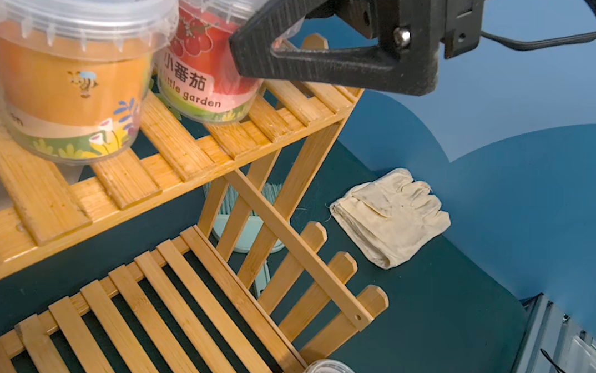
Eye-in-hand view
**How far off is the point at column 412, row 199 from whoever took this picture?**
26.4 in

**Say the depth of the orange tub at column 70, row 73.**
4.3 in

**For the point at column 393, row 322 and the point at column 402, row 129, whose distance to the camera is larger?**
the point at column 402, row 129

